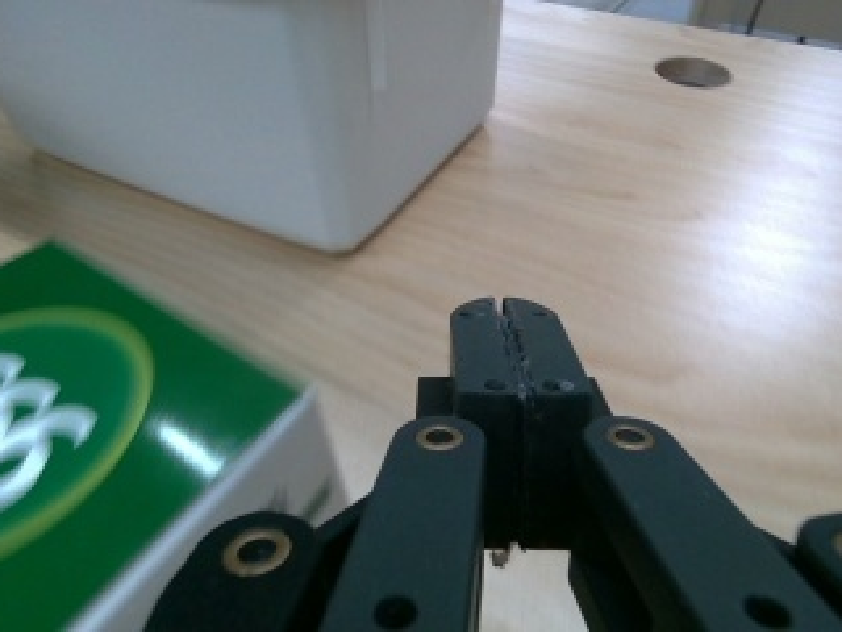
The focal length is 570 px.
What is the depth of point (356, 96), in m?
0.198
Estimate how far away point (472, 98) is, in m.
0.289
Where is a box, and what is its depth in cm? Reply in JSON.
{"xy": [224, 106], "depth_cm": 20.6}
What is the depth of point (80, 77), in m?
0.235
